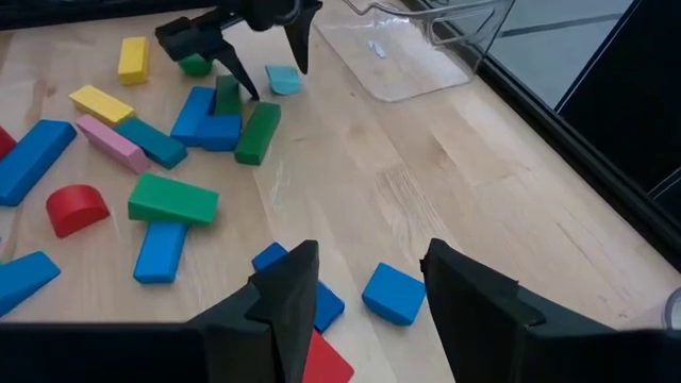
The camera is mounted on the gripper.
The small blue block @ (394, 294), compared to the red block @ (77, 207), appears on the right side in the image.
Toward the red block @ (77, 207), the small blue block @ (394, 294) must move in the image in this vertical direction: up.
